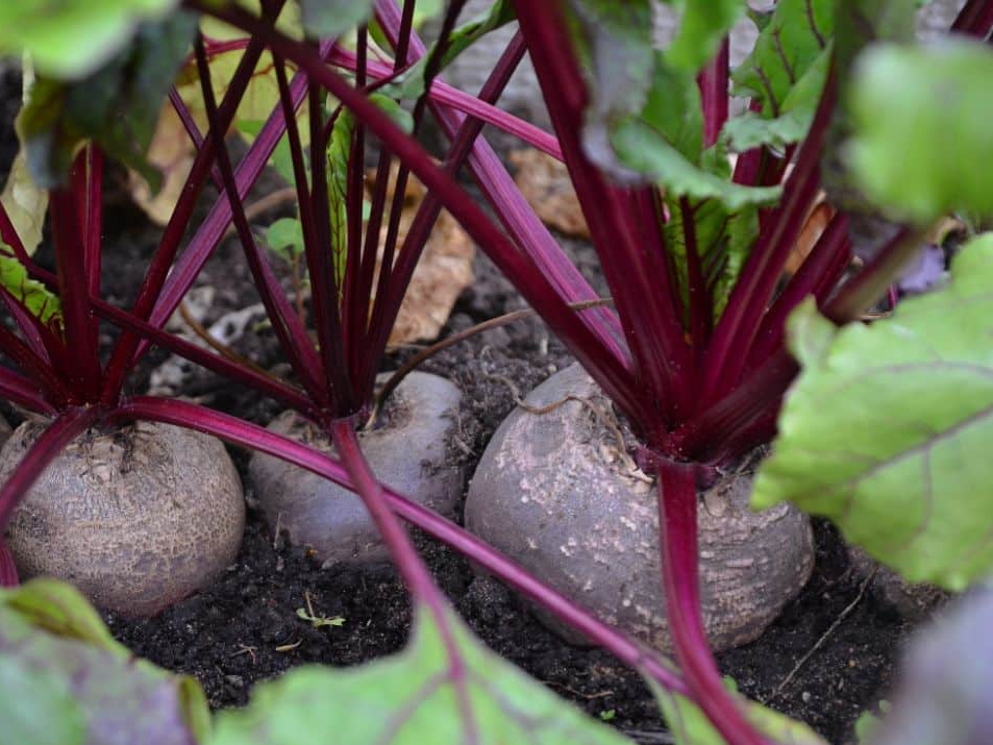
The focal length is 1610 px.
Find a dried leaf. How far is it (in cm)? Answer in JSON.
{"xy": [429, 270], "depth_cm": 66.3}
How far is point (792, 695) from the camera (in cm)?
49.6
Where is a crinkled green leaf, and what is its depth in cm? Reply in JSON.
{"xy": [343, 170], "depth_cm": 51.0}
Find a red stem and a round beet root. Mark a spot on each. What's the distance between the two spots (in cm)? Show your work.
Red stem: at (417, 517), depth ≈ 45.0 cm
Round beet root: at (617, 521), depth ≈ 49.0 cm
Offset across the image ≈ 6.2 cm
Depth offset = 49.0 − 45.0 = 4.0 cm
Distance = √(offset across the image² + depth offset²) = √(6.2² + 4.0²) = 7.4 cm
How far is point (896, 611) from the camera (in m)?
0.519
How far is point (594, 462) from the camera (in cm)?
49.7
